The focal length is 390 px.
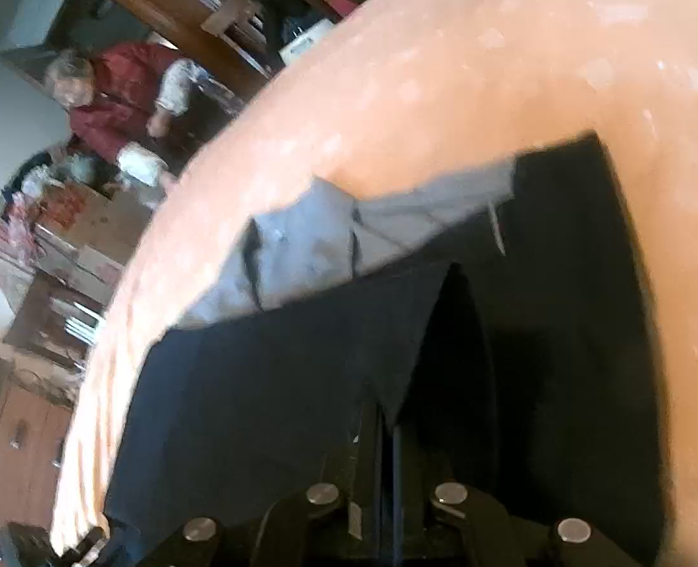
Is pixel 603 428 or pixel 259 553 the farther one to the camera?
pixel 603 428

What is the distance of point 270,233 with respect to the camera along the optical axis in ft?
1.269

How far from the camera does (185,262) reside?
1.897 ft

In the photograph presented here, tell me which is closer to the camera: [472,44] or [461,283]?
[461,283]

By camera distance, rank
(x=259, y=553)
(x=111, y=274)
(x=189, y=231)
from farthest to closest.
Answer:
(x=111, y=274) > (x=189, y=231) > (x=259, y=553)

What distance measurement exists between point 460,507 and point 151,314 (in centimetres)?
62.1

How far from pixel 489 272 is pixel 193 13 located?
2.216 meters

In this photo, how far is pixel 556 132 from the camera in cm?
19.5

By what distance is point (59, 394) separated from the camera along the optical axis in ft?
4.424

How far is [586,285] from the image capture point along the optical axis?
0.457ft

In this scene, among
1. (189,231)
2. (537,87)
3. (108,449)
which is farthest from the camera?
(189,231)

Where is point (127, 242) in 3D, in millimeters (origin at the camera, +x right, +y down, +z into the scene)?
(-1101, -225, 1738)

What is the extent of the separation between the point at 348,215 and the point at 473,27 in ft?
0.847

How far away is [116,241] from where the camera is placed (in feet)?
5.582

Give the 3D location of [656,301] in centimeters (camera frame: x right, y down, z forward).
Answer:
(11.1, 0.3, 11.1)

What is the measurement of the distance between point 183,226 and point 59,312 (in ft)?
4.670

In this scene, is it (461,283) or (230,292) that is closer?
(461,283)

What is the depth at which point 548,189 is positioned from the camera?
6.97 inches

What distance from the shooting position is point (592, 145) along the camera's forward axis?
6.60 inches

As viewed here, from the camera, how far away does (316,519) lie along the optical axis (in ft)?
0.225

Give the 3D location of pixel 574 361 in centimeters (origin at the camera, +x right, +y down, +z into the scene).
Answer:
(8.3, 2.8, 12.7)

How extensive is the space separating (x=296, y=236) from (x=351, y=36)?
609mm

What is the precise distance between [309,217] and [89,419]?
2.162 ft
